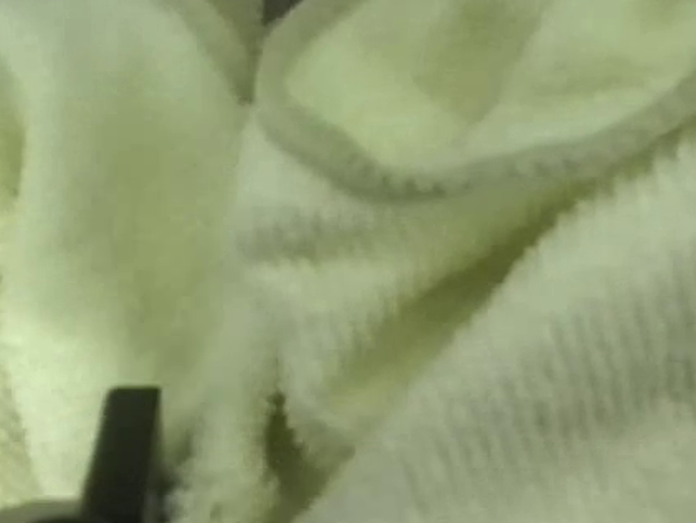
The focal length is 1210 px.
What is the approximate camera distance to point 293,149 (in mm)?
137

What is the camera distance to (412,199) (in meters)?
0.13

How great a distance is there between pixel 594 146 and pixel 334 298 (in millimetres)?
33

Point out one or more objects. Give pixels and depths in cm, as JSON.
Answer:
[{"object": "green towel", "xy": [455, 369], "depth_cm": 13.4}]

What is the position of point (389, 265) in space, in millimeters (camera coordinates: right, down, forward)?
(4, 0, 138)

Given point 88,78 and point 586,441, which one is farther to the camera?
point 88,78

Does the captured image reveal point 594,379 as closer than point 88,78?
Yes

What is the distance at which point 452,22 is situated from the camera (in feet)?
0.49

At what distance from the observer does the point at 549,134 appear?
0.13m

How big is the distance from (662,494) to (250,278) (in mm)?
51

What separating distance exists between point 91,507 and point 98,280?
0.130 ft

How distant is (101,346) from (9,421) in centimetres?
2.7

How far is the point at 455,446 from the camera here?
13.3 cm

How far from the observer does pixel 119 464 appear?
13.6cm

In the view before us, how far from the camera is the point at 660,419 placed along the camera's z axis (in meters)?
0.13

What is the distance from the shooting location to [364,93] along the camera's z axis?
146 mm

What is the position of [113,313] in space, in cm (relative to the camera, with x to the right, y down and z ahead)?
(-3.1, 0.7, 15.8)
